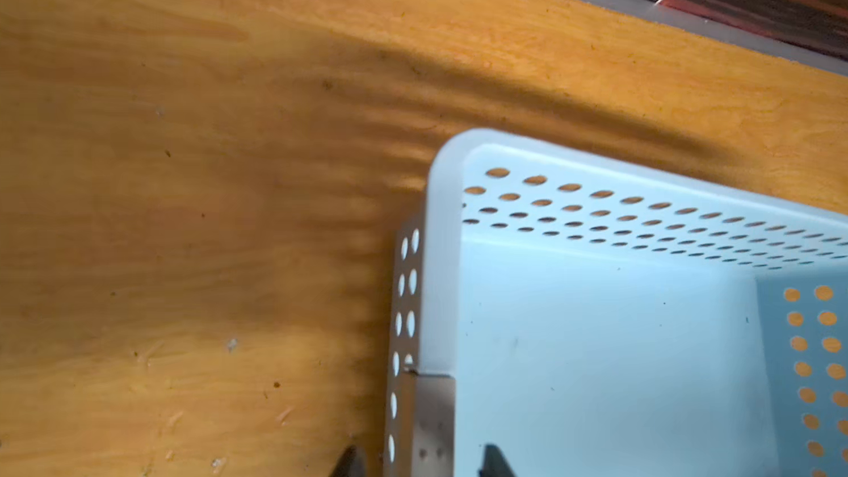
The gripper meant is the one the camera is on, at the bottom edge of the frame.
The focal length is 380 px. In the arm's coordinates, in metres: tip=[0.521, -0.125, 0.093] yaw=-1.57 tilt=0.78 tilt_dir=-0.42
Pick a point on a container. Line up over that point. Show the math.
Container: pixel (641, 325)
Going straight down, the gripper lands at: (407, 460)
Error right in the picture: about 0.171 m
Error up in the picture: about 0.035 m
Picture right, in the arm's axes = (cos(yaw), sin(yaw)) = (cos(-1.57), sin(-1.57)) = (0.001, -1.000)
Picture up, in the arm's axes = (-sin(yaw), cos(yaw)) = (1.000, 0.001)
Move = error right * picture right + error up * picture up = 0.171 * (0.001, -1.000) + 0.035 * (1.000, 0.001) = (0.035, -0.171) m
New position = tip + move = (0.521, -0.125) + (0.035, -0.171) = (0.556, -0.296) m
Length of the move = sqrt(0.035^2 + (-0.171)^2) = 0.175 m
Lined up to begin with (within 0.02 m)? 0.175 >= 0.02, so no
